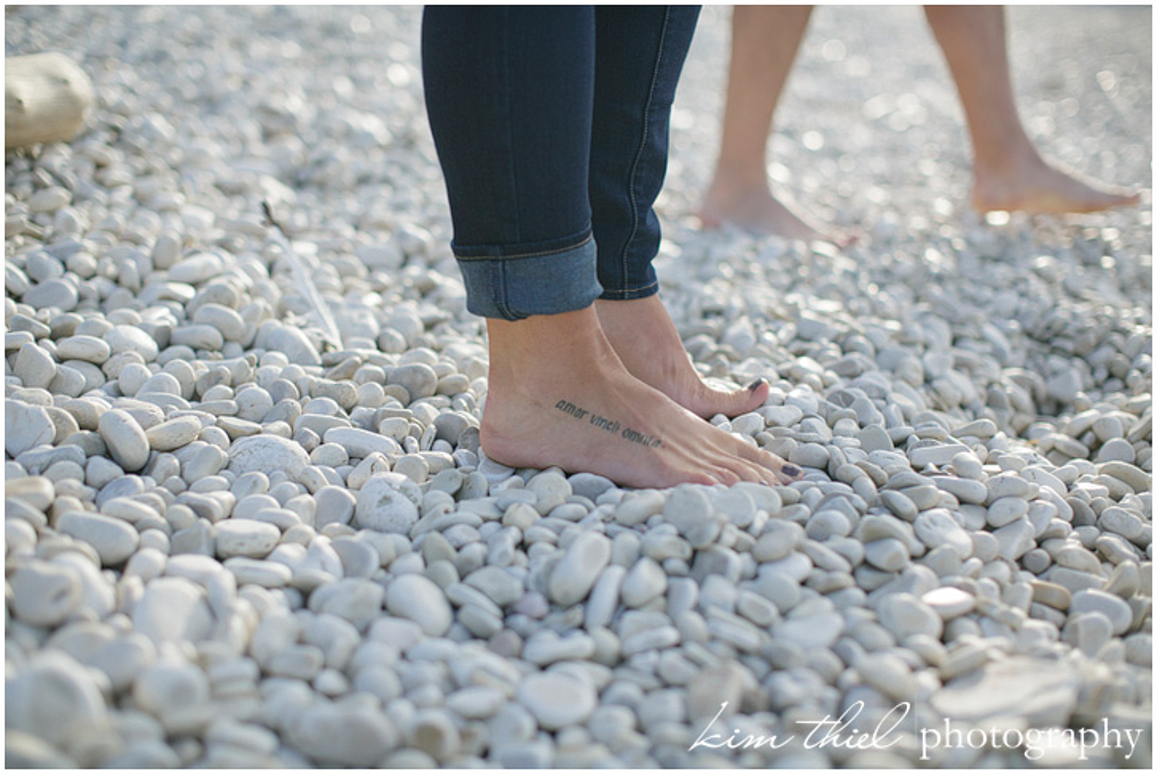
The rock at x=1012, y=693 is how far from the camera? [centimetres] 87.0 cm
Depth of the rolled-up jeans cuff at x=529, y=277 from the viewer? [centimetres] 99.4 cm
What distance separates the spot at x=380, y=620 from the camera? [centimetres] 91.1 cm
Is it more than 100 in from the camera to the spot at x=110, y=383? No
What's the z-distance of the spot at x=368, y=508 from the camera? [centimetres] 104.4 cm
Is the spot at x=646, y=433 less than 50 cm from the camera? No
